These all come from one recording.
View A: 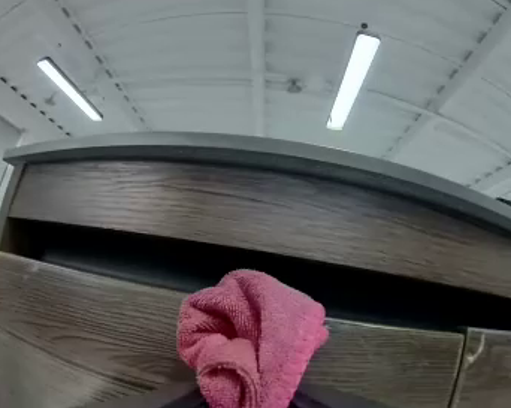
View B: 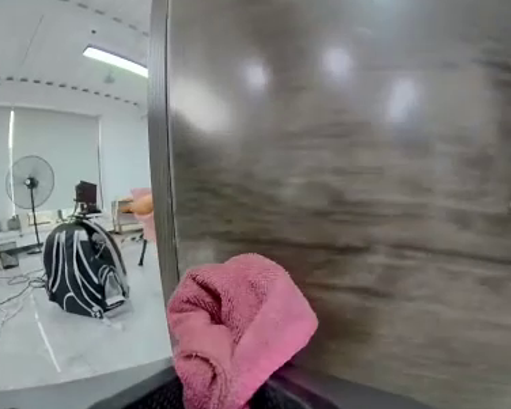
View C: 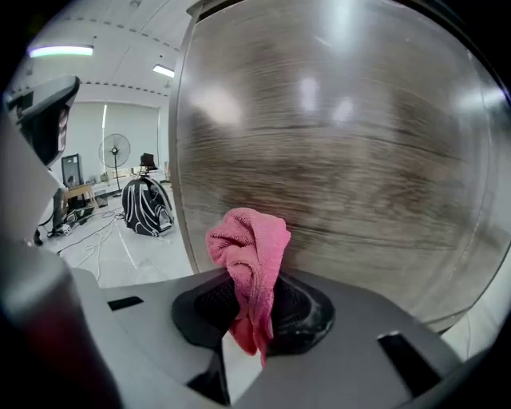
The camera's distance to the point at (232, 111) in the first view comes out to 10 feet.
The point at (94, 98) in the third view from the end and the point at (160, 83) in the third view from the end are 3 feet apart.
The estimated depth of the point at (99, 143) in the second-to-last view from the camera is 11 feet.
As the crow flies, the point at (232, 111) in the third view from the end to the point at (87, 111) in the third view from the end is 6 feet.
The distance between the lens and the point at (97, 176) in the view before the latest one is 11 feet.
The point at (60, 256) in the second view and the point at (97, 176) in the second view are 13 feet apart.
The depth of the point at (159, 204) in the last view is 2 feet.
